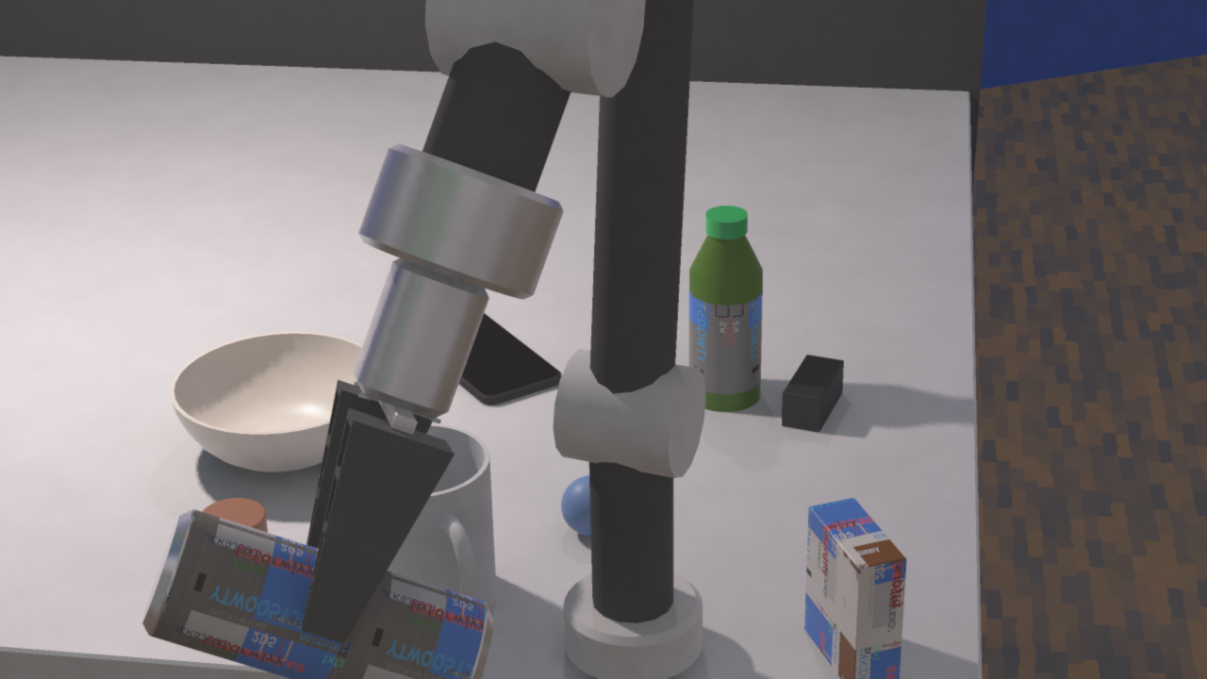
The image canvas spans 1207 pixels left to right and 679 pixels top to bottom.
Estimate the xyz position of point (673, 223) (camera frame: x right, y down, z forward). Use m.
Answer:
(0.038, -0.063, 1.108)

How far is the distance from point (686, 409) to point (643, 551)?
9.3 centimetres

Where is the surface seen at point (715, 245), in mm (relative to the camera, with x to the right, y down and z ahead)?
(79, -67, 1446)

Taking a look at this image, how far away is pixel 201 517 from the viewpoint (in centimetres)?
81.2

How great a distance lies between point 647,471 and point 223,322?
59.1 cm

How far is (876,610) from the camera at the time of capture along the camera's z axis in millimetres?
1169

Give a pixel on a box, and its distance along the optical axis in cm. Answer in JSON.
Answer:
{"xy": [854, 591], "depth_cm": 116.3}

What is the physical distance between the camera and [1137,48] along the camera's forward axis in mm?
4354

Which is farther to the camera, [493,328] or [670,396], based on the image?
[493,328]

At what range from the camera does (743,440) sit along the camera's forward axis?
145.5 cm

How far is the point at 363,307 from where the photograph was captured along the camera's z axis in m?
1.653

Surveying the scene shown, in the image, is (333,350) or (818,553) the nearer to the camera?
(818,553)

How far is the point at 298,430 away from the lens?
137.0 cm

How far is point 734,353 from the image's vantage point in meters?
1.469

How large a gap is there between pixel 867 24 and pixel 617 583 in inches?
39.52

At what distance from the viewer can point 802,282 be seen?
1680mm

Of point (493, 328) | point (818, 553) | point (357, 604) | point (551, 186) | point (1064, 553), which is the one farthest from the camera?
point (1064, 553)

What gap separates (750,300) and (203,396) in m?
0.399
